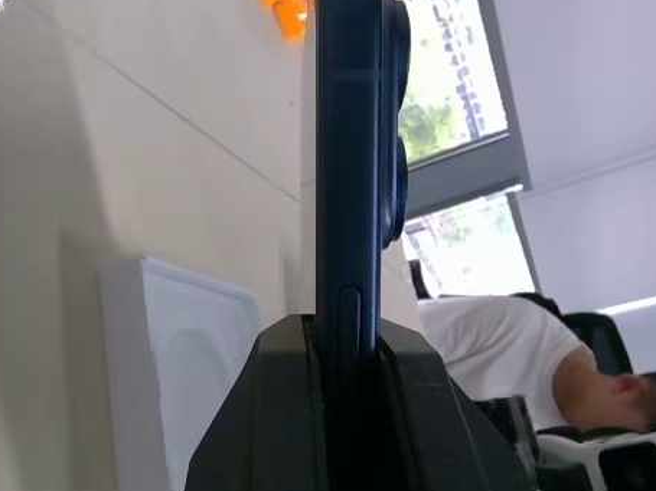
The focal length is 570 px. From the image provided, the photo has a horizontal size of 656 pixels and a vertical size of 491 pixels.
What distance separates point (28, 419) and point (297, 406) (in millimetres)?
124

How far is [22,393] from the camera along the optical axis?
0.15 m

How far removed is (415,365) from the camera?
7.6 centimetres

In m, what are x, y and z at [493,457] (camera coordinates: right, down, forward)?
(0.019, 0.024, 0.064)

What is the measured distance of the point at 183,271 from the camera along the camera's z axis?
246 mm

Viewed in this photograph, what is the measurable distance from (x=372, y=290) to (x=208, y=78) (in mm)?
284

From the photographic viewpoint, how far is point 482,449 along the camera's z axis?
6.5 cm

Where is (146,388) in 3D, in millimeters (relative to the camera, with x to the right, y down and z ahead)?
(-67, 52, 200)

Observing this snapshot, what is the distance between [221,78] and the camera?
349 mm

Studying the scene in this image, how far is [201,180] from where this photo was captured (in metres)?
0.29

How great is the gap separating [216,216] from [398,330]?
218 mm

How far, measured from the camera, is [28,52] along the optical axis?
0.20m

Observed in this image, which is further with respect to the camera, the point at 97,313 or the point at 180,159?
the point at 180,159

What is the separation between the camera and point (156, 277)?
0.23 meters

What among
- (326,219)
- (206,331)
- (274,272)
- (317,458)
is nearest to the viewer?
(317,458)

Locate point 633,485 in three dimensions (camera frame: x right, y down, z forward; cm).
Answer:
(12.4, 9.8, 23.1)

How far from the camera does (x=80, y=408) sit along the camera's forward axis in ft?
0.57

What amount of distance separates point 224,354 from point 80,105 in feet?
0.41

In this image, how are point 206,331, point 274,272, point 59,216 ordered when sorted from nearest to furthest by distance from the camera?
point 59,216
point 206,331
point 274,272

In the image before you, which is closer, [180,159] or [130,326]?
[130,326]

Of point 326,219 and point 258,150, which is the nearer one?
point 326,219

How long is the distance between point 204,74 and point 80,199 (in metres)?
0.15

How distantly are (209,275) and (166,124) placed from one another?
7.6cm
